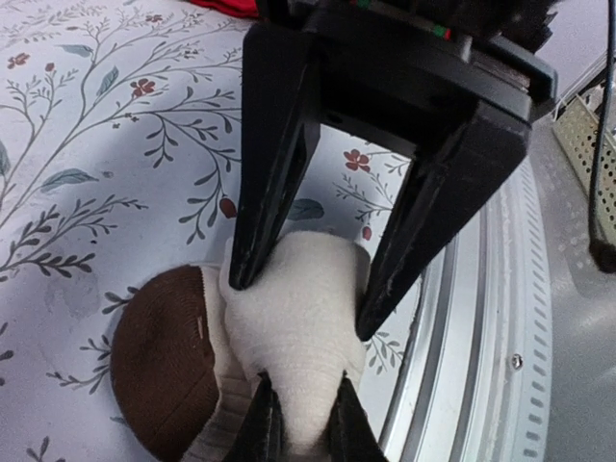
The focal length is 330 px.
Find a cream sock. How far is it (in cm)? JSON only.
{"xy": [290, 324], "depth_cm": 8.7}
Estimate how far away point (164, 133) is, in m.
0.15
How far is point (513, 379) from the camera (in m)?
0.15
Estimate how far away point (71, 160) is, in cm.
12.1
